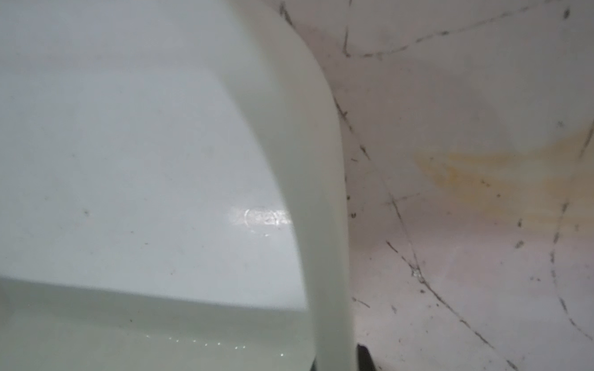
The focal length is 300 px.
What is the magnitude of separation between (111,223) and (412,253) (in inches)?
5.11

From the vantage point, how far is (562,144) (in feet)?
0.281

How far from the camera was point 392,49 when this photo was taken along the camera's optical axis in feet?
0.305

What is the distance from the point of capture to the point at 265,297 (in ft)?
0.436

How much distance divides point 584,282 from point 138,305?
0.191 meters

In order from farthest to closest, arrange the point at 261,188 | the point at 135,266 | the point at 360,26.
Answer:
the point at 135,266 > the point at 261,188 > the point at 360,26

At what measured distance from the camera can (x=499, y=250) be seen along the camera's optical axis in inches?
3.99

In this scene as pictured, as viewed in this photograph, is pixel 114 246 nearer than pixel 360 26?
No

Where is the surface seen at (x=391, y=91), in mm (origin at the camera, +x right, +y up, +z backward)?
(32, 29, -97)

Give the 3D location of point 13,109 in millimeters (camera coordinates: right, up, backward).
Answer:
(-112, 28, -139)

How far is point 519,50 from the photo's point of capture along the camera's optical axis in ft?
0.271

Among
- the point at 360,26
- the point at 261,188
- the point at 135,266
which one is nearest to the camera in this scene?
the point at 360,26

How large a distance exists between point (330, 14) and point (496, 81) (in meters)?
0.056

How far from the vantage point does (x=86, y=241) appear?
15.1cm

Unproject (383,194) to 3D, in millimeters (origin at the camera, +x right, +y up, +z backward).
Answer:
(33, -3, -108)

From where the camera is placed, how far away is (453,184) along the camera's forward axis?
0.327 ft

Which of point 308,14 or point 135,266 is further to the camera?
point 135,266

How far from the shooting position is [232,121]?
110 mm

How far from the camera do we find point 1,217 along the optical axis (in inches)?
6.42

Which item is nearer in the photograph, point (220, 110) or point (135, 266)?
point (220, 110)

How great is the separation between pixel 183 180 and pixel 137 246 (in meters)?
0.042

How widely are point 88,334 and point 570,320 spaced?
222 millimetres

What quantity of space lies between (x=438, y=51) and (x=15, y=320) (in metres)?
0.237
